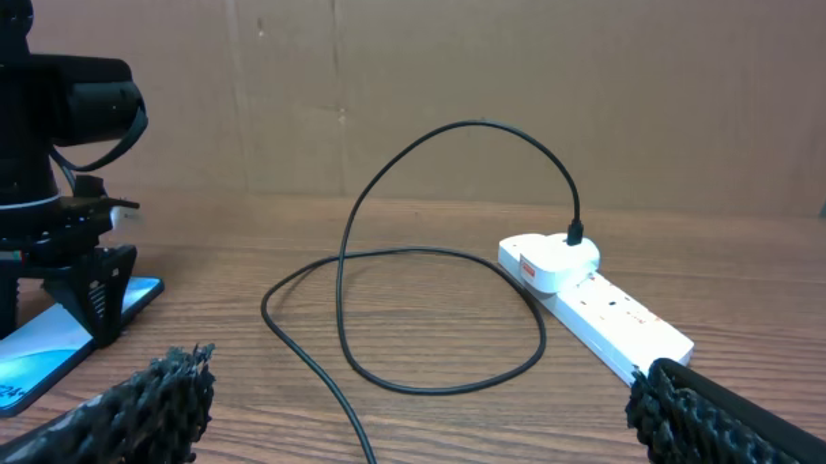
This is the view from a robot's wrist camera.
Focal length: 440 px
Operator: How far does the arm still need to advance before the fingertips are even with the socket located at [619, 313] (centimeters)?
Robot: The socket located at [619, 313] is 23.0 centimeters ahead.
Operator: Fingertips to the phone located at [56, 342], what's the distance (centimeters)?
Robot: Roughly 40.1 centimeters.
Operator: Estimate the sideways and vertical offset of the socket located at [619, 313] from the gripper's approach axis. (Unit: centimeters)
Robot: Move 15.5 centimeters right and 15.3 centimeters down.
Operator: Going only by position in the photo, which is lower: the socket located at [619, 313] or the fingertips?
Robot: In the photo, the fingertips appear lower than the socket located at [619, 313].
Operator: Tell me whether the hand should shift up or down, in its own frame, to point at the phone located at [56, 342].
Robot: You'd move down.
